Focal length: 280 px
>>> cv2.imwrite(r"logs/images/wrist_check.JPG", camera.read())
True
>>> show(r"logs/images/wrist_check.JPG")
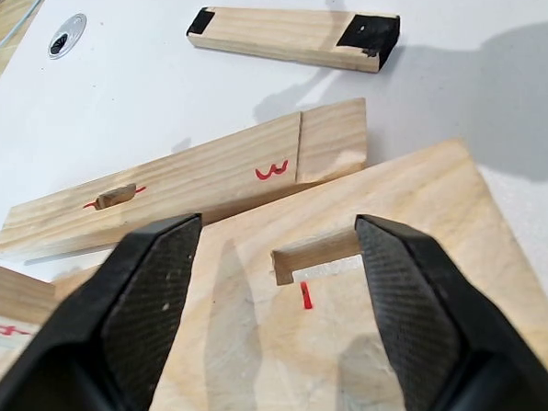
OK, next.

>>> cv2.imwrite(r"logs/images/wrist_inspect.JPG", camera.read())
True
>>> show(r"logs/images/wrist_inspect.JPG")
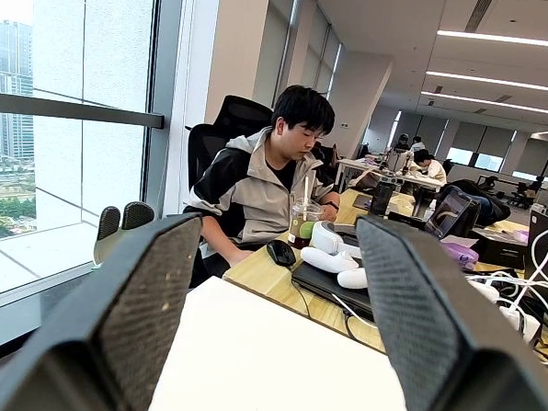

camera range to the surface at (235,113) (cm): 120.8
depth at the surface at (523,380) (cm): 4.1
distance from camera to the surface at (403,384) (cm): 6.7
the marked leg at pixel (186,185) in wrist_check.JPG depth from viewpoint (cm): 15.0
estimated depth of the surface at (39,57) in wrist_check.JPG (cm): 31.1
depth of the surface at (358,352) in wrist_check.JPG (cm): 9.4
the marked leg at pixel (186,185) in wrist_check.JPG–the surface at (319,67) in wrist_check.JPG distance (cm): 10.0
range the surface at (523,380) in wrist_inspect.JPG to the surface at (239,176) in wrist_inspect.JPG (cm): 101.0
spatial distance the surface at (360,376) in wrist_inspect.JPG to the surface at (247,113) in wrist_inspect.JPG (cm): 108.2
